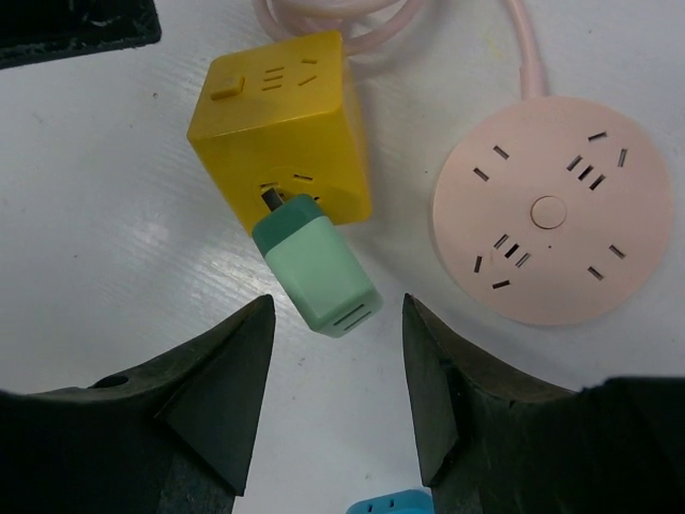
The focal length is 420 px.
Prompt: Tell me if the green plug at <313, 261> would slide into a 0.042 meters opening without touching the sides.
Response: yes

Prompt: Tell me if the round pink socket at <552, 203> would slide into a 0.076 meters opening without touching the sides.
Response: no

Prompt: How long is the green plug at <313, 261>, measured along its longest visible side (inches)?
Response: 2.5 inches

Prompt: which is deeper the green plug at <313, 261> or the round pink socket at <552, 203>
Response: the round pink socket

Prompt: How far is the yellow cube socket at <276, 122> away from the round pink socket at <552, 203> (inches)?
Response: 4.8 inches

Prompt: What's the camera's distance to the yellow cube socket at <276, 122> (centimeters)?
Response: 14.5 centimeters

